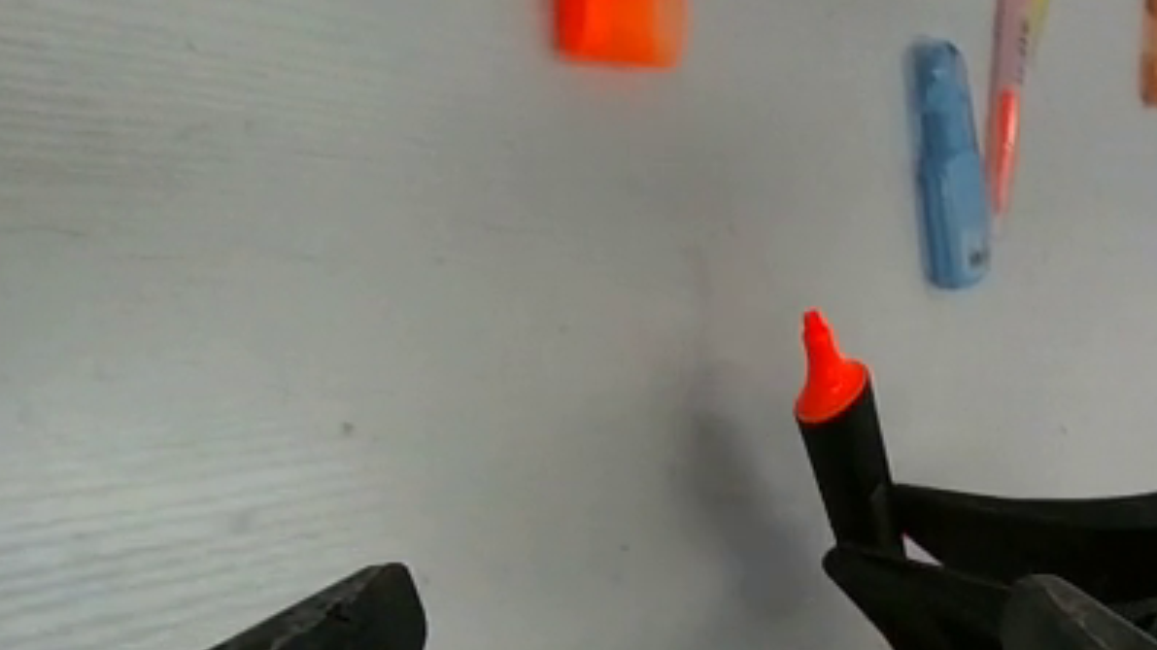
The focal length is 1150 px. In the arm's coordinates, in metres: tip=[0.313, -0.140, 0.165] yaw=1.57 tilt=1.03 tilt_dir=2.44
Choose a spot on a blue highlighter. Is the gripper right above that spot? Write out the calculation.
Blue highlighter: pixel (954, 193)
Where the gripper would land: (237, 464)
Error right in the image ≈ 0.245 m
Error up in the image ≈ 0.068 m
Image right, in the arm's axes = (cos(yaw), sin(yaw)) = (cos(1.57), sin(1.57)) = (0.001, 1.000)
Image up, in the arm's axes = (-sin(yaw), cos(yaw)) = (-1.000, 0.001)
Move = error right * image right + error up * image up = 0.245 * (0.001, 1.000) + 0.068 * (-1.000, 0.001) = (-0.068, 0.245) m
New position = tip + move = (0.313, -0.140) + (-0.068, 0.245) = (0.245, 0.105) m
Distance to move = sqrt((-0.068)^2 + 0.245^2) = 0.254 m
Lined up (within 0.02 m)? 0.254 >= 0.02, so no
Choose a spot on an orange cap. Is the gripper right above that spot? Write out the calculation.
Orange cap: pixel (616, 4)
Where the gripper would land: (237, 464)
Error right in the image ≈ 0.094 m
Error up in the image ≈ 0.107 m
Image right, in the arm's axes = (cos(yaw), sin(yaw)) = (cos(1.57), sin(1.57)) = (0.001, 1.000)
Image up, in the arm's axes = (-sin(yaw), cos(yaw)) = (-1.000, 0.001)
Move = error right * image right + error up * image up = 0.094 * (0.001, 1.000) + 0.107 * (-1.000, 0.001) = (-0.107, 0.094) m
New position = tip + move = (0.313, -0.140) + (-0.107, 0.094) = (0.206, -0.046) m
Distance to move = sqrt((-0.107)^2 + 0.094^2) = 0.142 m
Lined up (within 0.02 m)? 0.142 >= 0.02, so no
